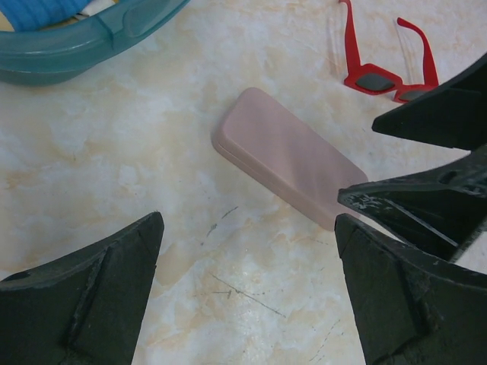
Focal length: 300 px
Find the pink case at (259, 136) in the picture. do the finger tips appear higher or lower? lower
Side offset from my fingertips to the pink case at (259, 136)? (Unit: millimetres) 9mm right
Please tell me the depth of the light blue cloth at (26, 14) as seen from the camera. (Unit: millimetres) around 202mm
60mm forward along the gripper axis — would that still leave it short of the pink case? yes
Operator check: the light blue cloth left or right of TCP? left
